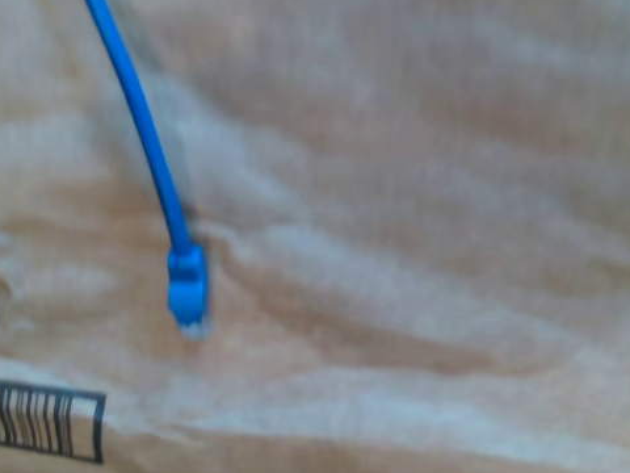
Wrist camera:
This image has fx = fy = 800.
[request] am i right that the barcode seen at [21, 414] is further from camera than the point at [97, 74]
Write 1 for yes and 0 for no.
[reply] 1
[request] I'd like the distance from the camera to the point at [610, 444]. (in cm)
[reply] ~27.9 cm
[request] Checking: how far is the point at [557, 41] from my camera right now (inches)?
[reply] ~8.8 in
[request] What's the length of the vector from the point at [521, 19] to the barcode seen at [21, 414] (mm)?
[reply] ~211 mm
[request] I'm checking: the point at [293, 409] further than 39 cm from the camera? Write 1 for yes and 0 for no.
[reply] 0
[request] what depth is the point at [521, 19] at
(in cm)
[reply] ~22.1 cm
